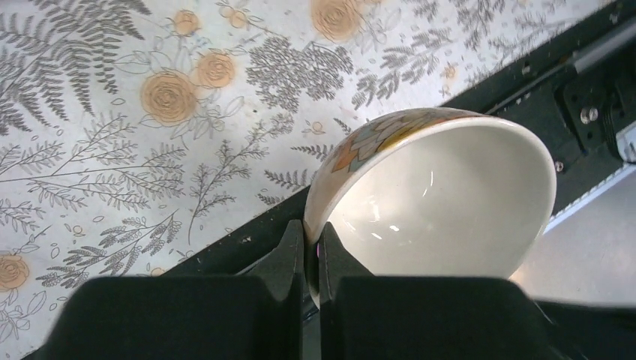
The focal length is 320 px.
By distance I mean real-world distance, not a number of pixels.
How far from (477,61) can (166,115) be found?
0.877 feet

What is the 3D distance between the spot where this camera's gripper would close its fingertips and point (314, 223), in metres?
0.031

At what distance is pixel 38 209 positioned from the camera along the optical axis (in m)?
0.235

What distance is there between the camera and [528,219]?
15.3 cm

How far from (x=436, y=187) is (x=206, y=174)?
17.1 centimetres

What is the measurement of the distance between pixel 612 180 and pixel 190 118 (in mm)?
405

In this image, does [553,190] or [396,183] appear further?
[396,183]

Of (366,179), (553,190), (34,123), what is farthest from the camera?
(34,123)

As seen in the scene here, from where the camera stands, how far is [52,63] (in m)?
0.227

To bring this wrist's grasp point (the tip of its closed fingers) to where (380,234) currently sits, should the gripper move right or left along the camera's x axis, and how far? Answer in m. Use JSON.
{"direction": "right", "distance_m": 0.036}

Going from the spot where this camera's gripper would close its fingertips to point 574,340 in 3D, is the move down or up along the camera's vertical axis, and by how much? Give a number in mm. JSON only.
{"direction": "down", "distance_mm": 38}

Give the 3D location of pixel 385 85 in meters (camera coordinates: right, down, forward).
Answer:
(0.056, -0.083, 0.273)

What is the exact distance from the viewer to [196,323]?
0.103 feet

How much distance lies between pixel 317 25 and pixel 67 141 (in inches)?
8.21

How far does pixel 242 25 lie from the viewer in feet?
0.812

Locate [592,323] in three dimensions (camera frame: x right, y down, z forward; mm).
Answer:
(100, 52, 117)

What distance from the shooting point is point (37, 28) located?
0.223m

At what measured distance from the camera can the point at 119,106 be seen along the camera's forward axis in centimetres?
23.8

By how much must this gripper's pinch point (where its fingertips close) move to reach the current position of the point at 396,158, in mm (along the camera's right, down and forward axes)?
(43, -32, 21)

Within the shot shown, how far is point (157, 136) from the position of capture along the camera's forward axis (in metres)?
0.244

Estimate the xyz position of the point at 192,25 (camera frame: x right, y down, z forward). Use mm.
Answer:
(-96, -119, 241)

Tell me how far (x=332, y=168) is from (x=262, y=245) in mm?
165

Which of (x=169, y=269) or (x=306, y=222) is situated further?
(x=169, y=269)

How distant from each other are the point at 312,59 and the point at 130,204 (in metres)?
0.182

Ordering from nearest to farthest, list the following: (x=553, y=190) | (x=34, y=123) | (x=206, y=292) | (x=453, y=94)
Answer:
(x=206, y=292) → (x=553, y=190) → (x=34, y=123) → (x=453, y=94)

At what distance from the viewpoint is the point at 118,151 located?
0.241 meters
